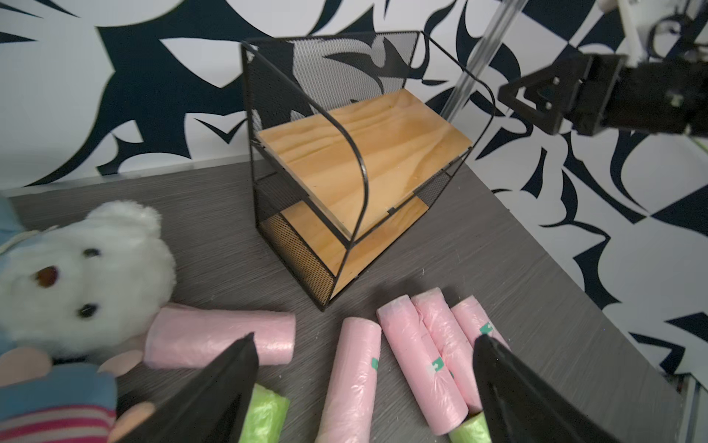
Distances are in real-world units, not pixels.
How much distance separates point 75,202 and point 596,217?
91.7 cm

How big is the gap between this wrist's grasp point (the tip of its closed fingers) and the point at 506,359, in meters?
0.050

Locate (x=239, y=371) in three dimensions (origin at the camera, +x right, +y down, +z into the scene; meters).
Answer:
(-0.042, 0.052, 0.087)

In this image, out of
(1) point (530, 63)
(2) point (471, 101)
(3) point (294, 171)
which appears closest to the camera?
(3) point (294, 171)

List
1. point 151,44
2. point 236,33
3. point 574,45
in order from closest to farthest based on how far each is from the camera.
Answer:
point 151,44 < point 236,33 < point 574,45

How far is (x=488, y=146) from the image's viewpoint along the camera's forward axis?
68.9cm

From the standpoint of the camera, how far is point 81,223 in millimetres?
234

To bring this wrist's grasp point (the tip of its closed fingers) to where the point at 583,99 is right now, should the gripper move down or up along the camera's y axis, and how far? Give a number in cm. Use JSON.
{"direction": "up", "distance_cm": 15.4}

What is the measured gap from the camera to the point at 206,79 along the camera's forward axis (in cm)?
36.7

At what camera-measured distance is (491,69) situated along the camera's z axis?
0.645 meters

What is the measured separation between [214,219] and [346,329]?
0.247 meters

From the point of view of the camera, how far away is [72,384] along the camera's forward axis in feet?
0.632

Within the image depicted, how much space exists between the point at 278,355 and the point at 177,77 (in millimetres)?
371

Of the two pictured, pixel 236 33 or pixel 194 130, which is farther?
pixel 194 130

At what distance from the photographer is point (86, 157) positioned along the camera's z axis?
34.8 cm

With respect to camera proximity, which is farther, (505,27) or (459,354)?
(505,27)

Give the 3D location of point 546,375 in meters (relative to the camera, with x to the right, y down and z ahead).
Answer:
(0.296, 0.242, 0.393)

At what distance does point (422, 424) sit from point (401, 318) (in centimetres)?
11.8

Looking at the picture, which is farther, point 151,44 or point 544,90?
point 151,44

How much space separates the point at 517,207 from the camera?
666mm

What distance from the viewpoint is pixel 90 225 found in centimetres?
23.4

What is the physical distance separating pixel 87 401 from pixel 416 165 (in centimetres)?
37.1

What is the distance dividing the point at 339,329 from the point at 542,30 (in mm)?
707

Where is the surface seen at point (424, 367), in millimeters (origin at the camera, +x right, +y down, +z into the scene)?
(78, 174, 300)

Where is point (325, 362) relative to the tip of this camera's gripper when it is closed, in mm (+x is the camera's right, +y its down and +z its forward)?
(-44, 123, 213)

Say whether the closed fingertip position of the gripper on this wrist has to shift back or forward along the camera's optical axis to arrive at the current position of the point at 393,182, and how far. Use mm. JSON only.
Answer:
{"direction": "forward", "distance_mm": 193}

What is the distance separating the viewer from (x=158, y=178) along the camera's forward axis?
383mm
